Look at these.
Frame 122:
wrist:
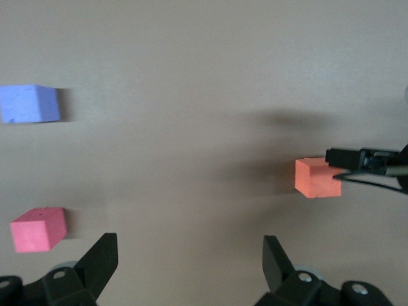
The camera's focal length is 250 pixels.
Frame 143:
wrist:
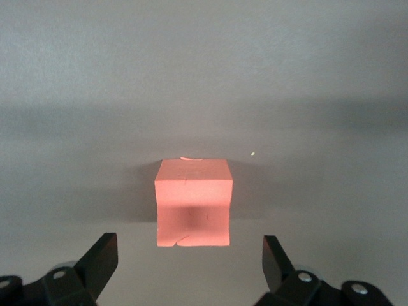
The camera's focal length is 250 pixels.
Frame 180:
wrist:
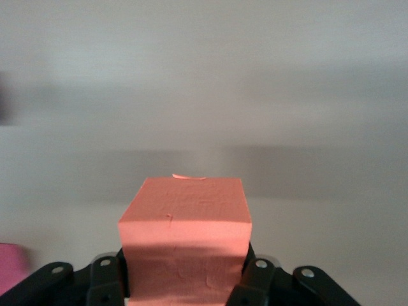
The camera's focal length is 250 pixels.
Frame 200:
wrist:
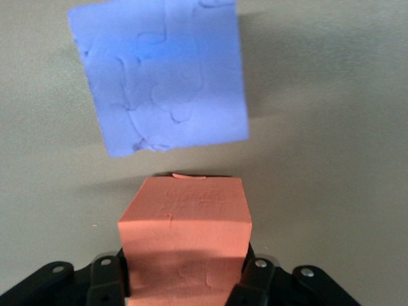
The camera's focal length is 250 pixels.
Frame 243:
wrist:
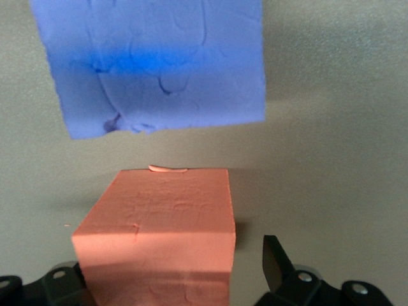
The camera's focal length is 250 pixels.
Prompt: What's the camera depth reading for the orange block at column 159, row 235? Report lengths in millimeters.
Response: 95

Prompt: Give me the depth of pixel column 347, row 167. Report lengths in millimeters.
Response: 146

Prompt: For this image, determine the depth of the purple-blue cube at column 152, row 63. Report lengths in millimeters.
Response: 69

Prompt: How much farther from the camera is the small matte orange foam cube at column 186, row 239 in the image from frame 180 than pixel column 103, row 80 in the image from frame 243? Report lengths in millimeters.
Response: 46

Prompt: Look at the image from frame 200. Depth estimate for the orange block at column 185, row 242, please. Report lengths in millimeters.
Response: 116

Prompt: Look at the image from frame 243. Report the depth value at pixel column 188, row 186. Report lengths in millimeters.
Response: 127

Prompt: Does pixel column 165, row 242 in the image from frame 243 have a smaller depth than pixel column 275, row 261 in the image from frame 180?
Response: Yep

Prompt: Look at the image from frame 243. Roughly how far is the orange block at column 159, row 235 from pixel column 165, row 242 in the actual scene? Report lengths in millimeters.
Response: 4

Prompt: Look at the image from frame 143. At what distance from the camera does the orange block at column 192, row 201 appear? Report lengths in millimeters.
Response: 193

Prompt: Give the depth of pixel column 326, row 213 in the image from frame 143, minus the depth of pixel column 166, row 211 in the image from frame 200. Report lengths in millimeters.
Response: 144

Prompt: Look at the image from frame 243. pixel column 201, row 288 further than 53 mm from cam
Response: Yep

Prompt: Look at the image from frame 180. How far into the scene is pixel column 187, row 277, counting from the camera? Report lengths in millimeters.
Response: 123

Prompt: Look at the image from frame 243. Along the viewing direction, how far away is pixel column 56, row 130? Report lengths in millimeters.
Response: 136

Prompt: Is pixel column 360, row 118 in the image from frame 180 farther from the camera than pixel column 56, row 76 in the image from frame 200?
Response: Yep

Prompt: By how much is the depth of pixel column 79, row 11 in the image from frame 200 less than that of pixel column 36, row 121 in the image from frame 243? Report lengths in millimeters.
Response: 47

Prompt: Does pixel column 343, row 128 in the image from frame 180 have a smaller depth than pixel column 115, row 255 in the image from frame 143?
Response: Nope

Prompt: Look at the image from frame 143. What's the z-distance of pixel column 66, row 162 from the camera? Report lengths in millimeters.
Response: 239

